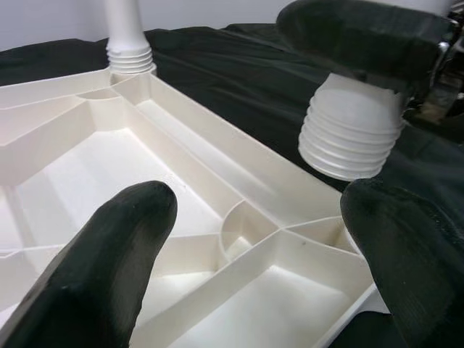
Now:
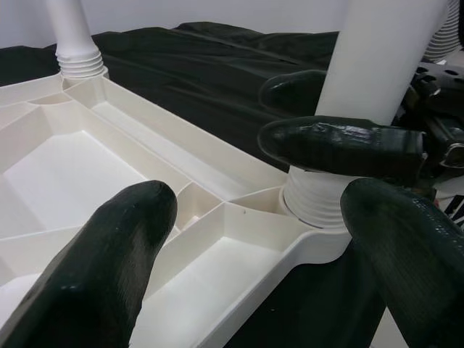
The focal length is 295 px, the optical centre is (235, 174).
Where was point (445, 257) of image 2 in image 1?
on the gripper
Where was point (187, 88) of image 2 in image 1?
[234, 91]
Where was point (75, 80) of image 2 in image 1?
[122, 75]
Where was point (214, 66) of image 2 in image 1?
[264, 69]
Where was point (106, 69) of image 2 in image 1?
[154, 66]
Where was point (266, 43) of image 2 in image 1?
hidden
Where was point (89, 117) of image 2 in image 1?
[134, 116]
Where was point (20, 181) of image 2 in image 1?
[60, 177]
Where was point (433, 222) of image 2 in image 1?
on the gripper
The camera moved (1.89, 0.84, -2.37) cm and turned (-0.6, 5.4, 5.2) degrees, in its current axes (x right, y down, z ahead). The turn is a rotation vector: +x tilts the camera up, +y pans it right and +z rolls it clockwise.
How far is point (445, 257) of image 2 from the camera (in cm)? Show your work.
Same point in image 1: it moves with the camera, so can't triangulate
Estimated depth ≈ 6.0 cm
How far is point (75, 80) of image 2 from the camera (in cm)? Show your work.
Same point in image 1: (122, 75)
Lens distortion: small
With the camera's turn undone = (122, 75) rotated by (0.6, -5.4, -5.2) degrees = (79, 80)
Disparity in x = 79 − 75 = 4 px, too small to triangulate
Estimated depth ≈ 32.9 cm
